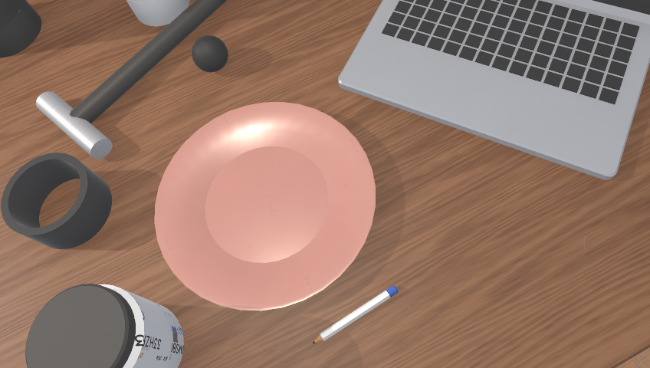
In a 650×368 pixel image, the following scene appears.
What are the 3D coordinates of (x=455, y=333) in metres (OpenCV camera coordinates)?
(0.118, 0.135, 0.429)

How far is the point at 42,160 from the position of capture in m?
0.498

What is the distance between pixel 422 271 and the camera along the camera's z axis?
45.5 cm

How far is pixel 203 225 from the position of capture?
1.621 ft

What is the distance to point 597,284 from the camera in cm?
43.3

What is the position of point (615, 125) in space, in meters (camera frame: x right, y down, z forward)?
(0.296, -0.060, 0.482)

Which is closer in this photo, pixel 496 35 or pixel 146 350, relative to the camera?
pixel 146 350

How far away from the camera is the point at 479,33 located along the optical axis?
0.547 m

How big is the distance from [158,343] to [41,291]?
0.183 metres

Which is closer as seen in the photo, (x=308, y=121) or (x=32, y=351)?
(x=32, y=351)

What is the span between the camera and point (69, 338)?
0.355 meters

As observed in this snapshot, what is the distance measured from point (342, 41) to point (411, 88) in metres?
0.116

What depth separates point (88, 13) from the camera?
0.648 m

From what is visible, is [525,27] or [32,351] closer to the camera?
[32,351]

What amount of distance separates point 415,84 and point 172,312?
1.151ft

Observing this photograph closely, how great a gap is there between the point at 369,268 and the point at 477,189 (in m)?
0.138

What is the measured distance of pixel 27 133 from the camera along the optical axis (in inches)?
22.64
